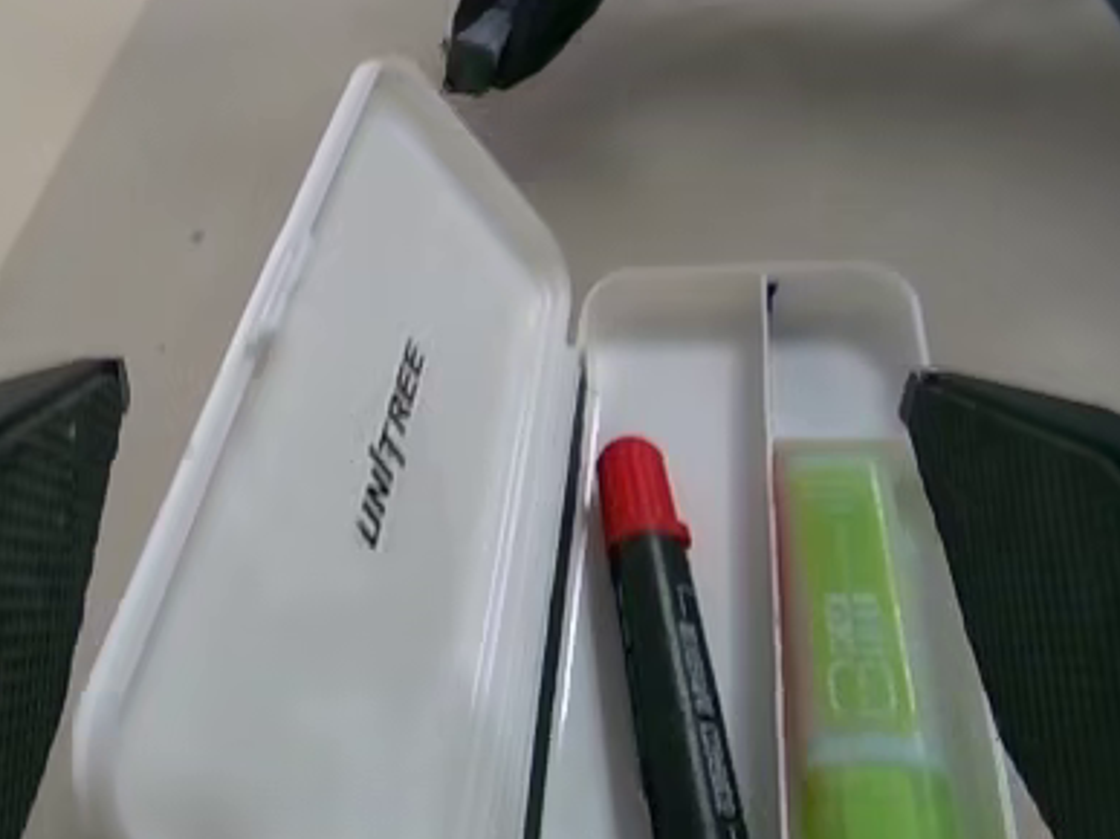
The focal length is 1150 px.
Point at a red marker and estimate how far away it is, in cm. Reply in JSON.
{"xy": [681, 724], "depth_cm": 21.9}
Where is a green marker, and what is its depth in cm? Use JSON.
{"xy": [855, 713], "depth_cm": 22.2}
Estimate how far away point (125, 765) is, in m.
0.15
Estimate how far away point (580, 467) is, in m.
0.28
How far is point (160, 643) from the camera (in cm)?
15.9
